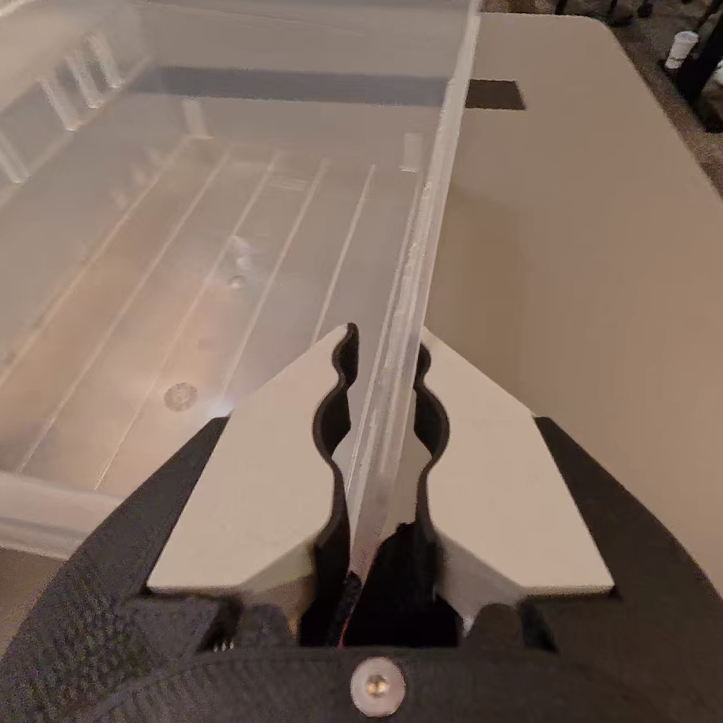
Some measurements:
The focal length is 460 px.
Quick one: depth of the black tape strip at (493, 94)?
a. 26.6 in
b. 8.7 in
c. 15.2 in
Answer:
c
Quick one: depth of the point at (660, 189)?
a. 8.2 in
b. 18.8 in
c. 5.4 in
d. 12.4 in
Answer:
d
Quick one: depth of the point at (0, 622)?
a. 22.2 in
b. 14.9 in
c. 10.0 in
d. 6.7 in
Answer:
d
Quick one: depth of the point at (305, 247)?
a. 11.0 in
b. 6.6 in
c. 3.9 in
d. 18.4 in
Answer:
a
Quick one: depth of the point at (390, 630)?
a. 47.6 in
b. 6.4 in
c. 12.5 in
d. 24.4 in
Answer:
b
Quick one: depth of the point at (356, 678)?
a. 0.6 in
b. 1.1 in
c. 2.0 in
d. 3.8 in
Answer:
c
